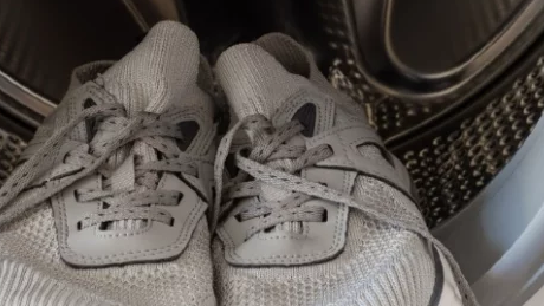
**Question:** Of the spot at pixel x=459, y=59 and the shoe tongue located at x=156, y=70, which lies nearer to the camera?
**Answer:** shoe tongue located at x=156, y=70

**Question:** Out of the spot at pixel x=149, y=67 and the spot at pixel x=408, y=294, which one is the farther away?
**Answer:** spot at pixel x=149, y=67

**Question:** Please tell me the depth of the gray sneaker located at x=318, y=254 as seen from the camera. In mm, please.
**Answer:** 525

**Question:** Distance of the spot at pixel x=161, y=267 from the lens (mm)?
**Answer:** 518

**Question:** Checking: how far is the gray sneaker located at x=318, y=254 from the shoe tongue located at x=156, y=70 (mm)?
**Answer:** 134

